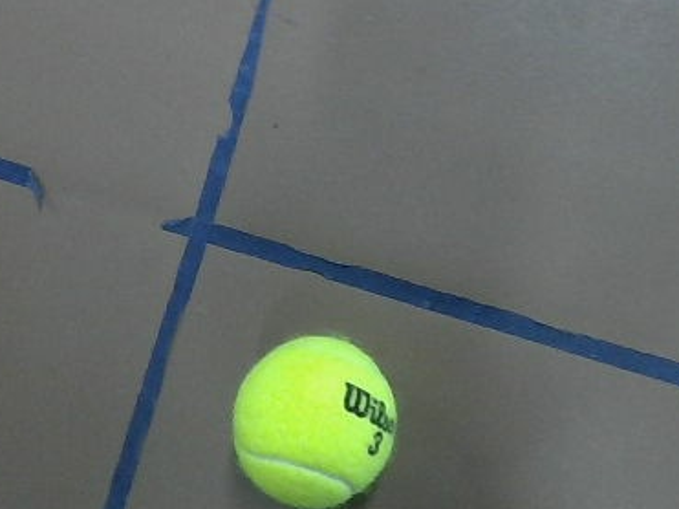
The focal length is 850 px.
The point at 321,55 has a depth from the camera of 399 millimetres.
Judging by eye, the point at 409,398 is 394 millimetres from the camera.
The point at 522,251 is at a depth of 383 millimetres.
The camera is separated from the point at 522,343 by 384 millimetres.
The depth of the point at 405,367 is 394 millimetres.
The distance from the camera to the point at 61,253 is 424 millimetres.
In this image, the depth of the point at 429,411 is roughly 392 millimetres.
